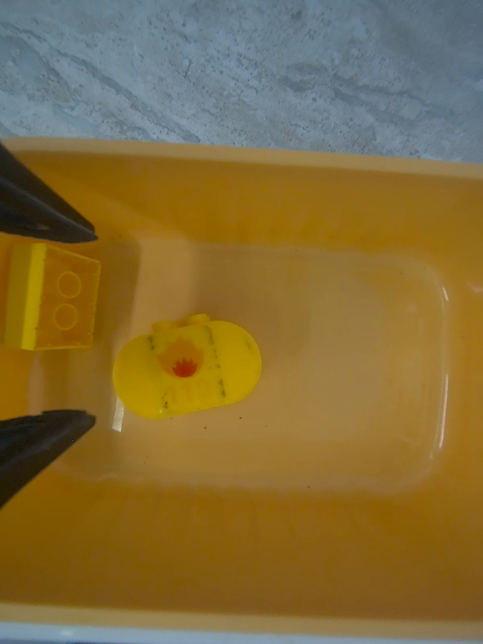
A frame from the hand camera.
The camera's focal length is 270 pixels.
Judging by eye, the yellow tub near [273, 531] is 0.124 m from the camera.
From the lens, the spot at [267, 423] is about 0.154 m away.
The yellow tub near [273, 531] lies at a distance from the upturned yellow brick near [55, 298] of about 0.143 m.
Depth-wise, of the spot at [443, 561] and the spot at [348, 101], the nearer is the spot at [443, 561].
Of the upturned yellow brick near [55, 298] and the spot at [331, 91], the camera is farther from the spot at [331, 91].
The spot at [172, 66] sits 0.162 m from the camera.
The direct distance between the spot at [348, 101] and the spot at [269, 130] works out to 0.048 m.
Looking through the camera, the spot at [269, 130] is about 0.163 m away.
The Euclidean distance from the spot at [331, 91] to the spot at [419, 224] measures 0.103 m.
